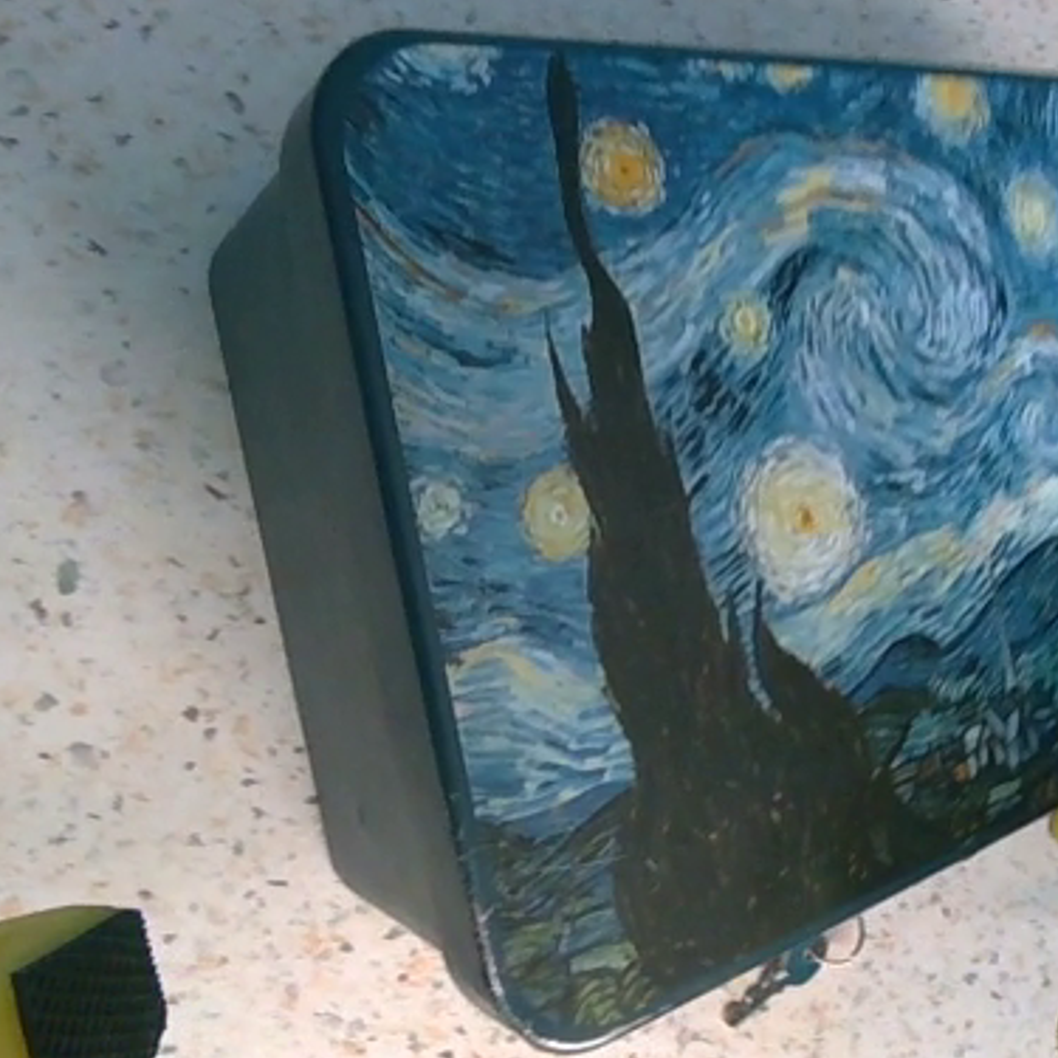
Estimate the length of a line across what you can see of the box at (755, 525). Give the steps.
Physical size ≈ 12.7 cm
Edge pixels: (656, 49), (838, 922)
Size in the image = √((838 − 656)² + (922 − 49)²) = 892 px
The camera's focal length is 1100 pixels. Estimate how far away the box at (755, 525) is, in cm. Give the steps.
Distance = focal length × physical size ÷ size in the image = 1100 × 12.7 ÷ 892 = 15.7 cm
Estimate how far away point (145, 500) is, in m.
0.181
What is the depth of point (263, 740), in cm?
19.0
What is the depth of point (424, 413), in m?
0.132
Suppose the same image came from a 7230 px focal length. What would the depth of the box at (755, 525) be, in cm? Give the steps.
Distance = focal length × physical size ÷ size in the image = 7230 × 12.7 ÷ 892 = 102.9 cm
